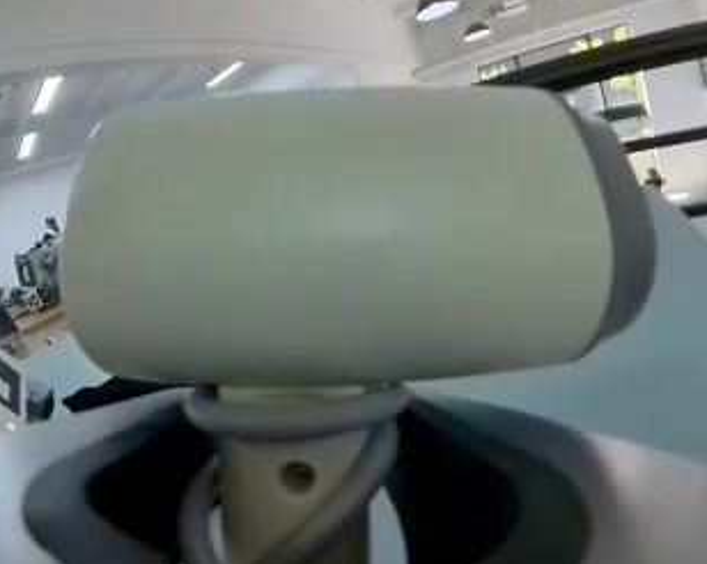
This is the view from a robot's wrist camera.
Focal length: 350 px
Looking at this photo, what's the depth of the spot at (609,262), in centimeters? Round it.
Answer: About 7 cm
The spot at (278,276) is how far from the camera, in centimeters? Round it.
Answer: About 6 cm
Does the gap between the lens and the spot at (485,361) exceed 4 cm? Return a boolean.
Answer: True
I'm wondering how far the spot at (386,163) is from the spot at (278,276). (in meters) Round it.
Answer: About 0.03 m
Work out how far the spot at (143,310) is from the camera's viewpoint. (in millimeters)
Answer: About 61 mm
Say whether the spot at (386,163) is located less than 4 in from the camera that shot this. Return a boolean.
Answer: True
